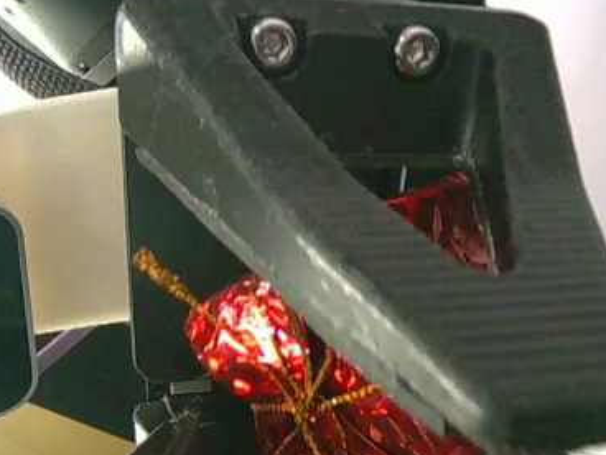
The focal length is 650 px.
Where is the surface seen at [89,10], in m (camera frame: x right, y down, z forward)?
(-0.055, -0.056, 0.169)

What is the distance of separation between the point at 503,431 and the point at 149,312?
84 mm

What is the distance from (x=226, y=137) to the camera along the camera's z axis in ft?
0.237

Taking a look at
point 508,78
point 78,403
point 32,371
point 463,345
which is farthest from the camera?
point 78,403

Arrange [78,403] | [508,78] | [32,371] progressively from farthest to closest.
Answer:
[78,403]
[32,371]
[508,78]

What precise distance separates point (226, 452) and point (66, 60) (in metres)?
0.121

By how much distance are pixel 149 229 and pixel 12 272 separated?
25mm

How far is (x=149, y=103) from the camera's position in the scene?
0.084m

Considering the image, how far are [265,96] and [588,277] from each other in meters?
0.042

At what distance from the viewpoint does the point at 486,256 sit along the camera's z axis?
0.078 meters

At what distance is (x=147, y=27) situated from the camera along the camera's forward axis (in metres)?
0.085

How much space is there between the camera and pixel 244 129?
0.073m

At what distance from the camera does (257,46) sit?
90mm

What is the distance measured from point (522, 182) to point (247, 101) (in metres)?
0.033

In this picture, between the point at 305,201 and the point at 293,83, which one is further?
the point at 293,83

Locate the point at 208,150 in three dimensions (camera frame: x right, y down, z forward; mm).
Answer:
(-11, -9, 74)

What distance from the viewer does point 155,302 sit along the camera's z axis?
121 mm

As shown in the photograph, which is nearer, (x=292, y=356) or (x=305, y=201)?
(x=305, y=201)

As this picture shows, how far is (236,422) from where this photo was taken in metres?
0.114

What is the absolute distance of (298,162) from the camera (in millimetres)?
70

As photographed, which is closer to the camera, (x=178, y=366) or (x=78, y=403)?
(x=178, y=366)

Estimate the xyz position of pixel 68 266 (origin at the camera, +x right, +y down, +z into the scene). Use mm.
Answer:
(-49, 8, 136)

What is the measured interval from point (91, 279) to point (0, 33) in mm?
89
